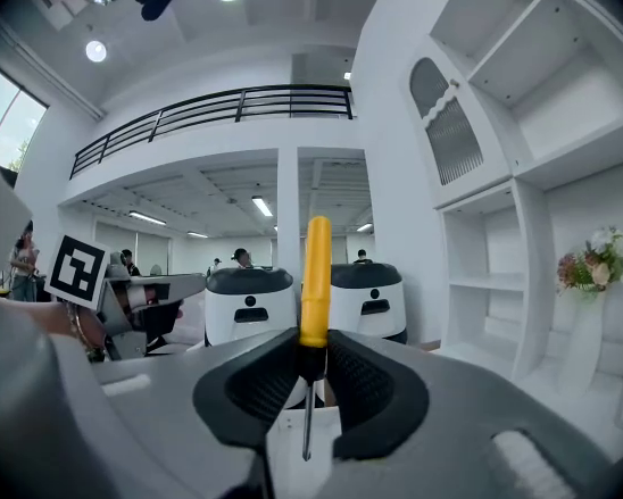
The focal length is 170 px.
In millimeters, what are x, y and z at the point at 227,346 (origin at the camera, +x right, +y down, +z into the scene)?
(-43, 50, 76)

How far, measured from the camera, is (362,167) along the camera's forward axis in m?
2.505

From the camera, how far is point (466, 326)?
0.454 meters

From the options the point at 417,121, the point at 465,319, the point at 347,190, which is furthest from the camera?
the point at 347,190

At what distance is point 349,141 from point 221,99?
6.522 ft

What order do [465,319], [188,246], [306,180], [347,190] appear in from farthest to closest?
[188,246]
[347,190]
[306,180]
[465,319]

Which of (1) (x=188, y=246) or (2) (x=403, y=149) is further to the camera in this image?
(1) (x=188, y=246)

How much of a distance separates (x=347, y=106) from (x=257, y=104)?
4.036 feet

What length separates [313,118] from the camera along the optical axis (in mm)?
1695

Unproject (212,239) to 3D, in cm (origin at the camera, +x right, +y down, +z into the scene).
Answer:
(-366.6, -37.0, 581.8)

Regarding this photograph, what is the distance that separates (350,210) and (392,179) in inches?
135.57

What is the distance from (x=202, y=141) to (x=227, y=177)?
0.965 meters

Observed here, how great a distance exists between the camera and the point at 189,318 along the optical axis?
1112mm

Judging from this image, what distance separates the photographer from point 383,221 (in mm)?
1418

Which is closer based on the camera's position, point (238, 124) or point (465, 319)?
point (465, 319)

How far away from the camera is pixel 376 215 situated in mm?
1549

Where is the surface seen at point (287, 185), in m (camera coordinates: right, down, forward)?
(-0.244, -0.634, 1.638)

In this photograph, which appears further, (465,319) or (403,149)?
(403,149)

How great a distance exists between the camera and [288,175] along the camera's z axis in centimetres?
164.5

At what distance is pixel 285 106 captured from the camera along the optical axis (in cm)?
190.4

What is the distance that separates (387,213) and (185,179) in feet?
9.959

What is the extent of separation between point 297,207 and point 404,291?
3.887 feet

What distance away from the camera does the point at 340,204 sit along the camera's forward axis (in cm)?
409.9
